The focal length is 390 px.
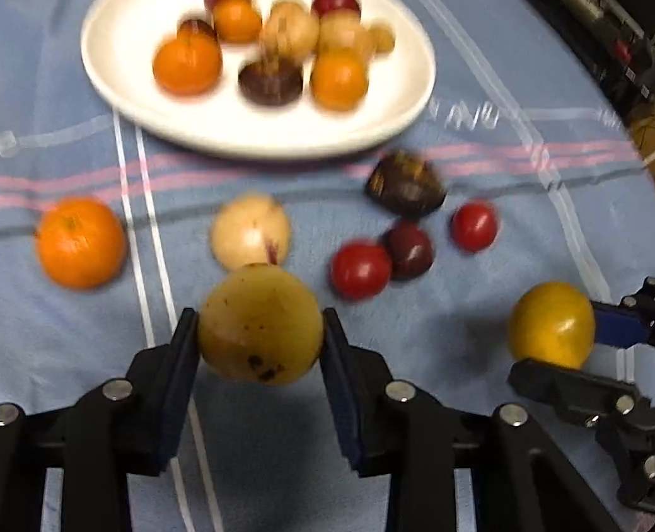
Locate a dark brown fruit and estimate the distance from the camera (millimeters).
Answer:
(406, 185), 217 millimeters

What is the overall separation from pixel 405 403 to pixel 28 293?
0.186 meters

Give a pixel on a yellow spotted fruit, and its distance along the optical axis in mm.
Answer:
[261,323], 100 mm

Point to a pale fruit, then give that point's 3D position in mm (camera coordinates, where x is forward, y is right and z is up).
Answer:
[251, 232], at (176, -35, 16)

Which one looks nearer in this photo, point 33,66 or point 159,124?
point 159,124

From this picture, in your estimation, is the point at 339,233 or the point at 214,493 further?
the point at 339,233

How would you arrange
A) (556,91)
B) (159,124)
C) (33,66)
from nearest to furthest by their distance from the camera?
1. (159,124)
2. (33,66)
3. (556,91)

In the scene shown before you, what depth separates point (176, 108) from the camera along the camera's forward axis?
20.9cm

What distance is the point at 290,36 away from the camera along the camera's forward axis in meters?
0.221

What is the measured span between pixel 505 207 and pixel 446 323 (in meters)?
0.102

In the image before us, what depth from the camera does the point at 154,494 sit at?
14.3 cm

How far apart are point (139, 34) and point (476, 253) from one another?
0.279 m

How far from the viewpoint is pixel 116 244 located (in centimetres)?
16.2

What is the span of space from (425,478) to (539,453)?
26 mm

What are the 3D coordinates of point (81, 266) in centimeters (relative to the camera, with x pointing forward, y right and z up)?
(14.8, -10.9, -0.3)

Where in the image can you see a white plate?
(157,103)

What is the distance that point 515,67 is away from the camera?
1.063ft

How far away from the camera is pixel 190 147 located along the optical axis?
0.206m

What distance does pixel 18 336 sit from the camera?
5.81 inches

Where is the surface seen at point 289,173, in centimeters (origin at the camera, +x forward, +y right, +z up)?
(22.2, -2.2, 5.4)

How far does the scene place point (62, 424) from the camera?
0.216 feet
